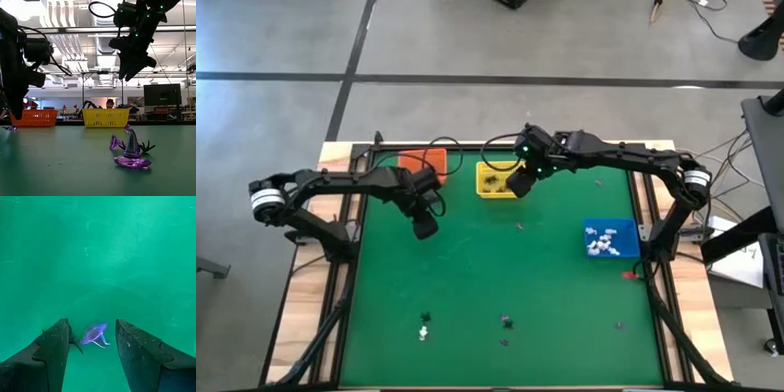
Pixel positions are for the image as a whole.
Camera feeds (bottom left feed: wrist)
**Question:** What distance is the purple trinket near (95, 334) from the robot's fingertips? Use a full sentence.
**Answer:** The purple trinket near (95, 334) sits 3.0 centimeters from the gripper's fingertips.

